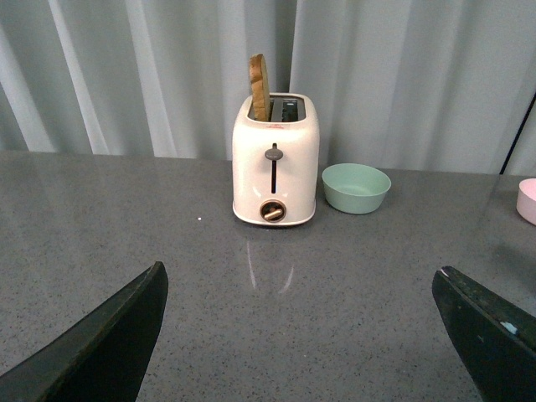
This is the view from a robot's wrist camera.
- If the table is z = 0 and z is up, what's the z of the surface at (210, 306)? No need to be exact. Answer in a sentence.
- It's 0 cm up.
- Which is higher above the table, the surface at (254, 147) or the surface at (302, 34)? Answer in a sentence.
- The surface at (302, 34) is higher.
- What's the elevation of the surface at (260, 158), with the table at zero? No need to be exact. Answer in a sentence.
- It's 13 cm up.
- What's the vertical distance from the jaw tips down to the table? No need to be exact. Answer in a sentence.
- The drop is 24 cm.
